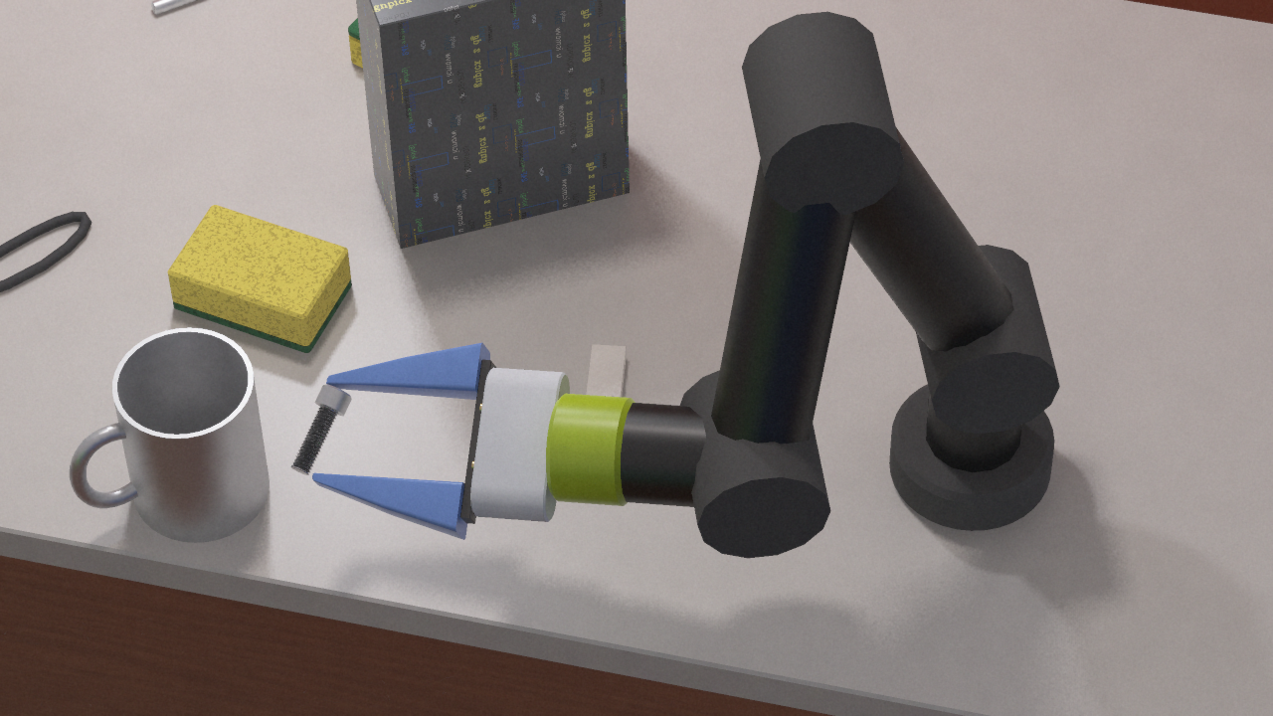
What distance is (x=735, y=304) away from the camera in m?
1.994

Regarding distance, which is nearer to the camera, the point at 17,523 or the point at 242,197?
the point at 17,523

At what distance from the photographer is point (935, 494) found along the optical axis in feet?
7.102

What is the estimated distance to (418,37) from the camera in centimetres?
218.8

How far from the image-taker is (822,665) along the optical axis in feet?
6.978

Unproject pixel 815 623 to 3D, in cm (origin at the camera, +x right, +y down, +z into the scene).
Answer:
(10.5, 15.6, 214.6)

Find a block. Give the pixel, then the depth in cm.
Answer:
(607,370), 225.2 cm

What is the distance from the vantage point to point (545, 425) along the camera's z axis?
206.2cm

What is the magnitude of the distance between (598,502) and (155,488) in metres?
0.279

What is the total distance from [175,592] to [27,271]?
0.858m

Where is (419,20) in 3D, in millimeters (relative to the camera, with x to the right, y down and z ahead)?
(-130, -201, 2177)

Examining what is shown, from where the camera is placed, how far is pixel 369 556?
2180mm

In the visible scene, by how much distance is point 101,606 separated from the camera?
10.253 ft

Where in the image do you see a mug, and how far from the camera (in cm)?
(184,468), 213.1 cm

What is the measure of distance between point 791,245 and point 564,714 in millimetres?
1162

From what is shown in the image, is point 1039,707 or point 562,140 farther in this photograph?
point 562,140

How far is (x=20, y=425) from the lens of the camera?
2.245 m

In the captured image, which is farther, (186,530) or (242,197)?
(242,197)

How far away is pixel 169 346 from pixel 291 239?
0.153 m
